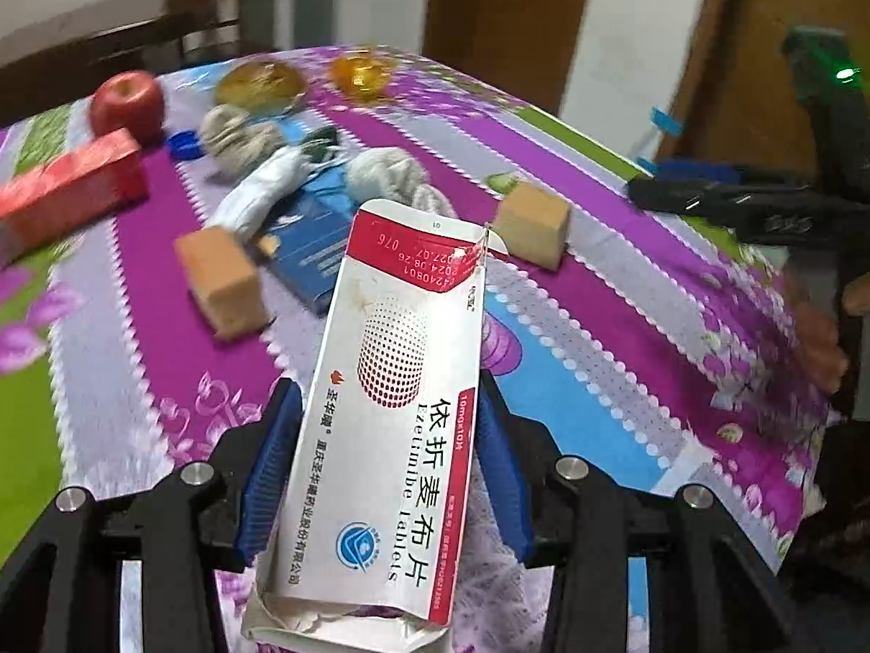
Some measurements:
**is the tan foam block at (531, 219) thinner than 1.9 centimetres across**
no

**How long would a straight line from the red apple at (131, 103) to the tan foam block at (531, 219) be? Measure in centimetres. Tell me briefly.**
Roughly 33.1 centimetres in a straight line.

**i need the depth for the red apple
Measure in centimetres. Answer in a sentence.**
The depth is 31.1 centimetres.

